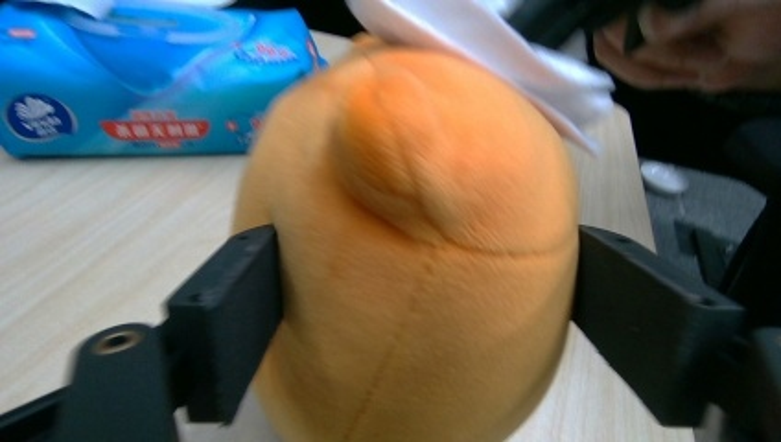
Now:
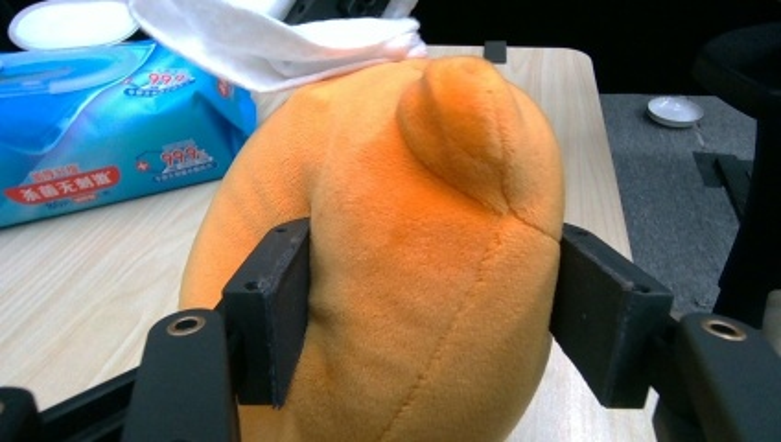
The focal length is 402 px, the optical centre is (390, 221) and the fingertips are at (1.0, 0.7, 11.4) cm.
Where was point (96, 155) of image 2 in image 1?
[194, 107]
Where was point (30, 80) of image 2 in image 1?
[145, 24]
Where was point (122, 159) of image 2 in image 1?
[215, 115]
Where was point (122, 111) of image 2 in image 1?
[232, 73]
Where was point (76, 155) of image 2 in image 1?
[177, 103]
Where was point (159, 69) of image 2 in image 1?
[265, 41]
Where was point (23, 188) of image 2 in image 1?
[118, 123]
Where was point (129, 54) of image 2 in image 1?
[233, 22]
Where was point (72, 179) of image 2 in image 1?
[165, 124]
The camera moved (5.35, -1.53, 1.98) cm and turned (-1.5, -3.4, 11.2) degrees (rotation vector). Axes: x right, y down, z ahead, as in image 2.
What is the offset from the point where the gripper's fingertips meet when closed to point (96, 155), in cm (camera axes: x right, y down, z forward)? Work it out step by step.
Match in image 1: (194, 107)
Lens distortion: small
Corrected for the turn = (194, 107) rotated by (1.5, 3.4, -11.2) degrees = (203, 136)
Shift in x = 203 - 96 = 107 px
Pixels from centre = 203 - 390 = -187 px
Depth = (focal length * move right - pixels from centre * move ahead) / shift = (402 * 5.35 - (-187) * 1.98) / 107 = (2150.7 - (-370.26)) / 107 = 2520.96 / 107 = 23.6 cm
Right of the camera: about -17.5 cm
Down from the camera: about -3.9 cm
Offset = (right, down, depth) - fingertips = (-17.5, -3.9, 23.6) - (1.0, 0.7, 11.4) = (-18.5, -4.6, 12.2) cm
Would the fingertips close on that exact spot? no
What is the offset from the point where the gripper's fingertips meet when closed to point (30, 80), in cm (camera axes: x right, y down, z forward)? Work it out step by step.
Match in image 1: (145, 24)
Lens distortion: small
Corrected for the turn = (145, 24) rotated by (1.5, 3.4, -11.2) degrees = (141, 66)
Shift in x = 141 - 30 = 111 px
Pixels from centre = 141 - 390 = -249 px
Depth = (focal length * move right - pixels from centre * move ahead) / shift = (402 * 5.35 - (-249) * 1.98) / 111 = (2150.7 - (-493.02)) / 111 = 2643.72 / 111 = 23.8 cm
Right of the camera: about -21.6 cm
Down from the camera: about -8.5 cm
Offset = (right, down, depth) - fingertips = (-21.6, -8.5, 23.8) - (1.0, 0.7, 11.4) = (-22.6, -9.2, 12.4) cm
Would the fingertips close on that exact spot? no
